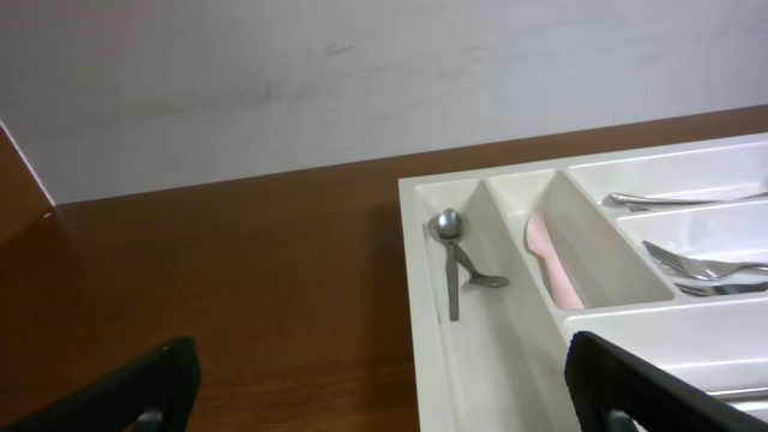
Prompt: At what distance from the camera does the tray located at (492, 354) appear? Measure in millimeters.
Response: 292mm.

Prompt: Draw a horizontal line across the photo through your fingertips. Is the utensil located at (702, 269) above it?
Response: Yes.

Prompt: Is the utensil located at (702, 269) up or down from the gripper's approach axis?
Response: Down.

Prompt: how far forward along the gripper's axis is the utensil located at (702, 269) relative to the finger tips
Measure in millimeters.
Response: 207mm.

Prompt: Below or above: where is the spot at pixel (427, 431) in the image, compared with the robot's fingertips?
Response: Below.

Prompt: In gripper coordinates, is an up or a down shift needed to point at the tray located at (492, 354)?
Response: Down.

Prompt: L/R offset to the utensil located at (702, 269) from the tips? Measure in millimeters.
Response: Right 272mm.

